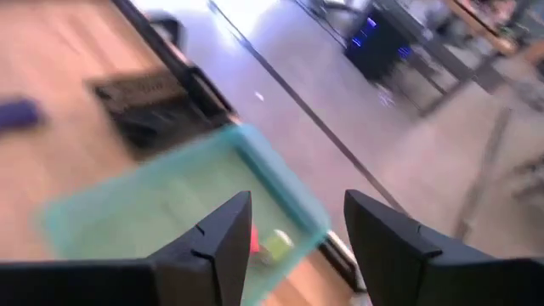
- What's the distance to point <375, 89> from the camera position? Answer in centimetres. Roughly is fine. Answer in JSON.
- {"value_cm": 242}
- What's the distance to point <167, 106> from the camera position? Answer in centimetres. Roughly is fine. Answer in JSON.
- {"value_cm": 41}
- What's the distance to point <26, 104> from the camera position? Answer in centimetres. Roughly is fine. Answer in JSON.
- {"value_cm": 32}
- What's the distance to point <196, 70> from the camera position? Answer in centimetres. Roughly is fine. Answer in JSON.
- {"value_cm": 42}
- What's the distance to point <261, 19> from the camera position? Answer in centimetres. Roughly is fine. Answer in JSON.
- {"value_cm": 231}
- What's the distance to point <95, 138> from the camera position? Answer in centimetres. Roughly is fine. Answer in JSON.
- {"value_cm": 35}
